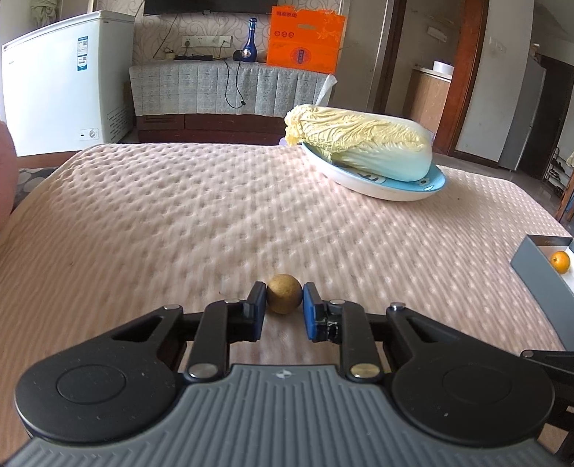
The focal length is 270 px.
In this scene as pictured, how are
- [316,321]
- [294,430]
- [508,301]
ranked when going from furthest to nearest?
[508,301] > [316,321] > [294,430]

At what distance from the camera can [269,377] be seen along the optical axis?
0.198ft

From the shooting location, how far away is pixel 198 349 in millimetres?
69

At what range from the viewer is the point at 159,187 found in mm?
261

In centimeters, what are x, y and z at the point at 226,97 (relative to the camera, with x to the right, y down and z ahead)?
(-34.0, -76.4, 139.5)

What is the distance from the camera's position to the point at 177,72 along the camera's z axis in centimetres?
125.9

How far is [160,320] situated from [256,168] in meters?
0.259

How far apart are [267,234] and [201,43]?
188.7cm

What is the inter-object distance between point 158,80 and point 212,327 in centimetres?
164.5

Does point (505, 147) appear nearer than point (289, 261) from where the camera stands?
No

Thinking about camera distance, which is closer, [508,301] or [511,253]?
[508,301]

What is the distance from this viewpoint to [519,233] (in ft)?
1.000

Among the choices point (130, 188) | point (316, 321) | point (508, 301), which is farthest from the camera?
point (130, 188)

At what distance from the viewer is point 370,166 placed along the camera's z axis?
1.067 ft

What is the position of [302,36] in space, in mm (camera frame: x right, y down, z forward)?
(88, -1074, 1221)

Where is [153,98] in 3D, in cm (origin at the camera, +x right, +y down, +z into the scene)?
(-77.9, -78.2, 132.9)

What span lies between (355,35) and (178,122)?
1.362 metres

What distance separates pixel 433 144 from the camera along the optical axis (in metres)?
2.441

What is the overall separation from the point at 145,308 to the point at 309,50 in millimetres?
1566

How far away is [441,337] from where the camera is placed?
7.6 cm

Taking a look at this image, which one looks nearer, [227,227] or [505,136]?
[227,227]

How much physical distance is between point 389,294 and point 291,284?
8.9 cm

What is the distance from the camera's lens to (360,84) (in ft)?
5.837
